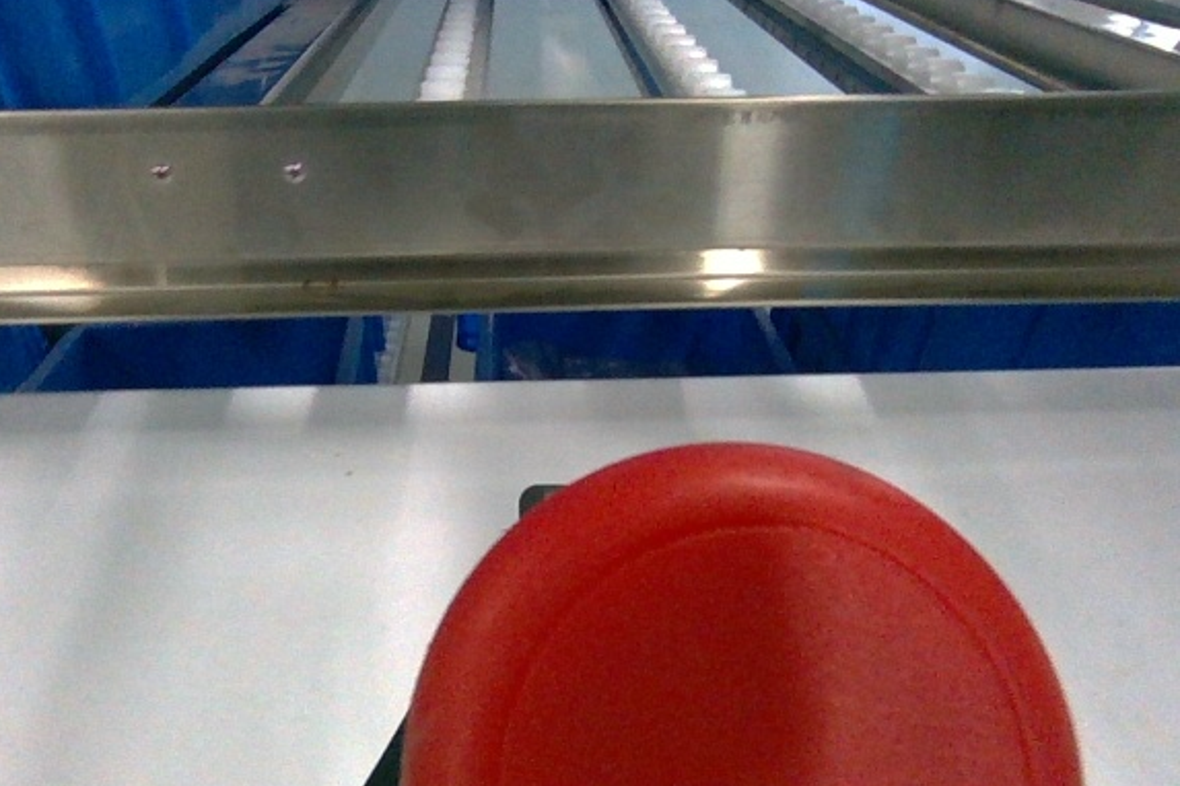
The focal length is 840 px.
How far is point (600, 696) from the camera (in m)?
0.061
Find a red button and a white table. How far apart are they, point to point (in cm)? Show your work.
Red button: pixel (748, 717), depth ≈ 6.1 cm
White table: pixel (132, 634), depth ≈ 37.7 cm
Offset across the image ≈ 20.6 cm
Depth offset = 37.7 − 6.1 = 31.6 cm
Total distance = √(offset across the image² + depth offset²) = √(20.6² + 31.6²) = 37.7 cm
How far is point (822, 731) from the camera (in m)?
0.061
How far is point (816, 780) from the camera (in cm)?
6.0
